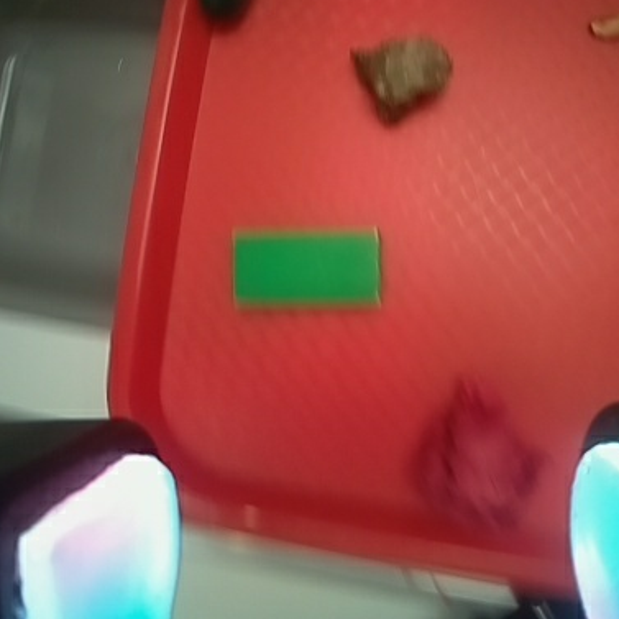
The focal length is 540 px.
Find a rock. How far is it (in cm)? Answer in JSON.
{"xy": [404, 74], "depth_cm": 21.9}
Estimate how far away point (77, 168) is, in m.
0.262
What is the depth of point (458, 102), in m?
0.239
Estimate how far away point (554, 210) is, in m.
0.234
